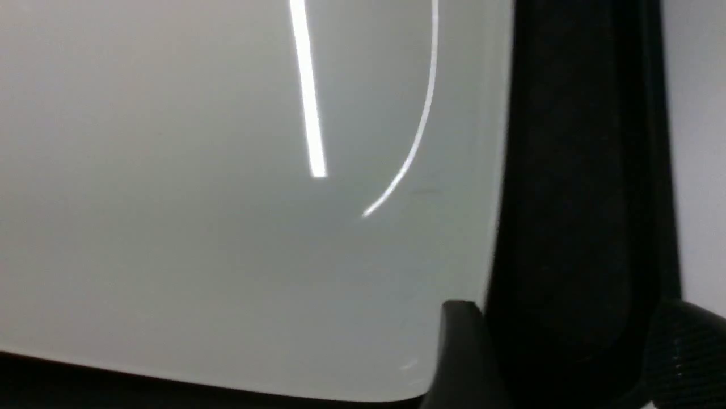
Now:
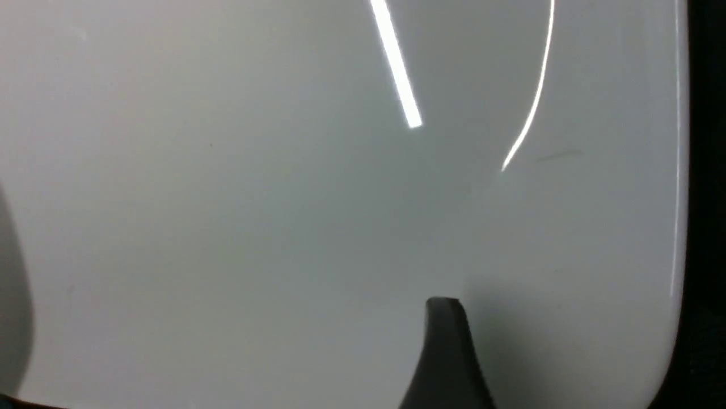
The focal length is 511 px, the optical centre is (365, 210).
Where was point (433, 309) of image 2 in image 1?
on the gripper
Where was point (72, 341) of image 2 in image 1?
out of view
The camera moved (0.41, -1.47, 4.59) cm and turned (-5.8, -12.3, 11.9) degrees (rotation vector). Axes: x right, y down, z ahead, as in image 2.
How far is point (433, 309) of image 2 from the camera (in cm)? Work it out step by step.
Match in image 1: it moves with the camera, so can't triangulate
Estimated depth ≈ 10.9 cm
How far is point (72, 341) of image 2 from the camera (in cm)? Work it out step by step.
Match in image 1: out of view, so can't triangulate
Estimated depth ≈ 20.1 cm
